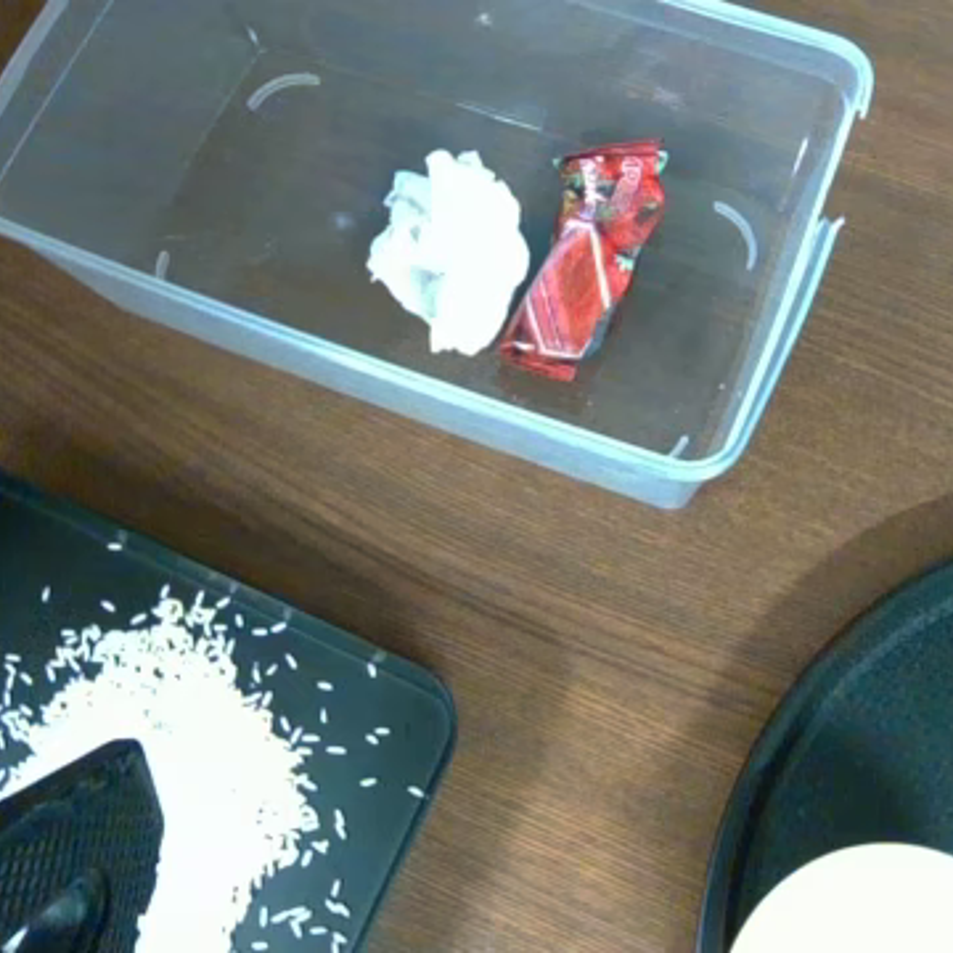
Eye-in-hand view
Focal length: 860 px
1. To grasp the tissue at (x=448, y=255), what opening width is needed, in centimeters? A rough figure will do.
Roughly 7 cm
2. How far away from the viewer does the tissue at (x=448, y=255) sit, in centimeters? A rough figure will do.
Roughly 37 cm
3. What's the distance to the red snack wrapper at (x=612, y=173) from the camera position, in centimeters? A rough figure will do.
Roughly 40 cm
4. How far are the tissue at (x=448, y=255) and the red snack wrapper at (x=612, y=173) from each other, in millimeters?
Roughly 87 mm
